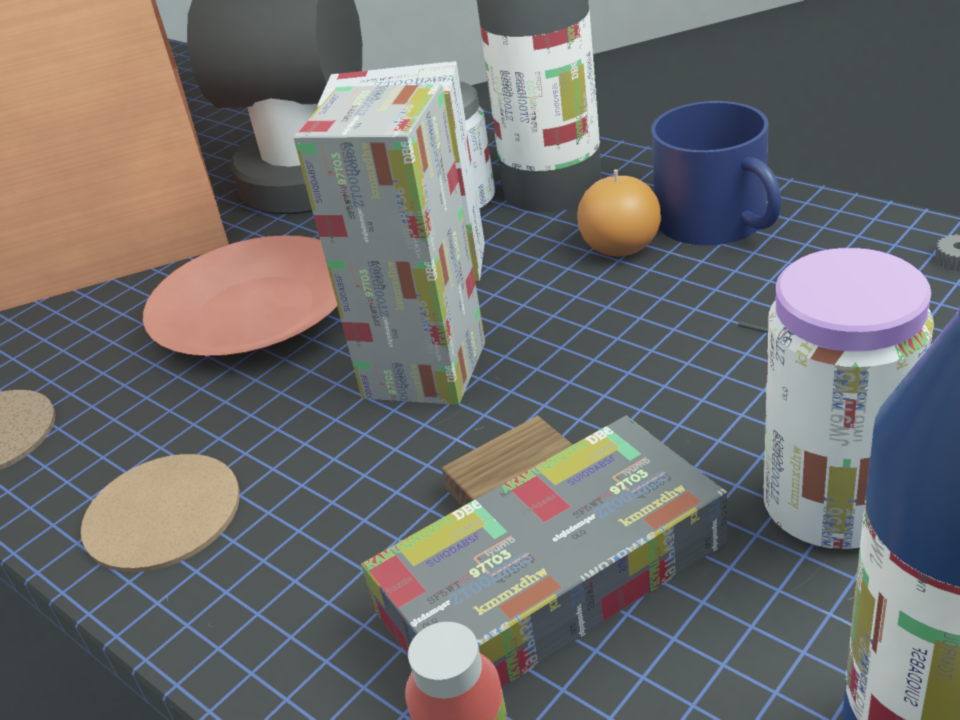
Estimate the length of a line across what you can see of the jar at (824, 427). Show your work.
Physical span ~ 15.9 cm
Edges: (797, 537), (869, 250)
Span in pixels = sqrt((869 - 797)**2 + (537 - 250)**2) = 296 px
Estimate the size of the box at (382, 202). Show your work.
Physical span ~ 21.1 cm
Edges: (363, 86), (416, 401)
Span in pixels = sqrt((416 - 363)**2 + (401 - 86)**2) = 319 px
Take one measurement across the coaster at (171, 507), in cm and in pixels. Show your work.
Physical span ~ 9.9 cm
Edges: (86, 550), (234, 476)
Span in pixels = sqrt((234 - 86)**2 + (550 - 476)**2) = 165 px
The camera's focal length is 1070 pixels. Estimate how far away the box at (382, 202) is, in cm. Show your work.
Distance = focal length * physical span / span in pixels = 1070 * 21.1 / 319 = 70.8 cm
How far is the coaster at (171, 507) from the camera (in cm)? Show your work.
Distance = focal length * physical span / span in pixels = 1070 * 9.9 / 165 = 64.2 cm
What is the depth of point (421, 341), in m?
0.700
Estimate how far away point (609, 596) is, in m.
0.557
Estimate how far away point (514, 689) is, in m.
0.540
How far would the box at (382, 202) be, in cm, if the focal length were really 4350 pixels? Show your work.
Distance = focal length * physical span / span in pixels = 4350 * 21.1 / 319 = 287.7 cm
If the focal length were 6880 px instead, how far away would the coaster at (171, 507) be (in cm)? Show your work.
Distance = focal length * physical span / span in pixels = 6880 * 9.9 / 165 = 412.8 cm
